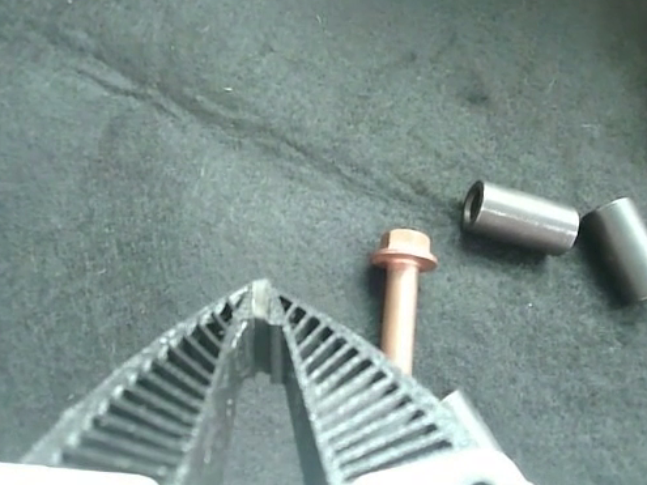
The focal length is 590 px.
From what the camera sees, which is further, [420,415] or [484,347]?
[484,347]

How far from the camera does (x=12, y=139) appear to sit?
173mm

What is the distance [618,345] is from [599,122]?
0.289ft

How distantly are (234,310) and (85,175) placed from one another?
8.2 centimetres

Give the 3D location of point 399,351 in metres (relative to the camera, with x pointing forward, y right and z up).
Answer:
(0.180, 0.023, -0.032)

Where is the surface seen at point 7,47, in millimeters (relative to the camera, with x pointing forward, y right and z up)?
(182, -99, 61)

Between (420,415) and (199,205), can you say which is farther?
(199,205)

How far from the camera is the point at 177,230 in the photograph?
0.177 metres

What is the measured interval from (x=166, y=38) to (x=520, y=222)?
13.3 centimetres

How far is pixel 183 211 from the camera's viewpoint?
0.180m

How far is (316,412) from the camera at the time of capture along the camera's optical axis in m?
0.096

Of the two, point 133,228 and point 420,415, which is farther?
point 133,228

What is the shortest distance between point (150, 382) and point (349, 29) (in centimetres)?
16.4

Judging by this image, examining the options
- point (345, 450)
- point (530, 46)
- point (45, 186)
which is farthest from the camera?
point (530, 46)

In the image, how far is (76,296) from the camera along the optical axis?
0.164 m

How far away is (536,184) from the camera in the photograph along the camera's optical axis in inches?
8.47

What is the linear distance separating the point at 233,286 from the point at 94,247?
0.041 m

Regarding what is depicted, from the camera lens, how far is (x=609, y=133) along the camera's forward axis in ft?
0.765

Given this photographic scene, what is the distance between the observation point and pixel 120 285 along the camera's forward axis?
0.551 ft

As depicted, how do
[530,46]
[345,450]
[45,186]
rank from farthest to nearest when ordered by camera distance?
[530,46], [45,186], [345,450]

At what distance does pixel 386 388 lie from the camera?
100mm

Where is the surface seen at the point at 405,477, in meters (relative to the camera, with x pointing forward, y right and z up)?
(0.079, 0.011, -0.030)

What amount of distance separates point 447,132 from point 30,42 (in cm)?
14.3
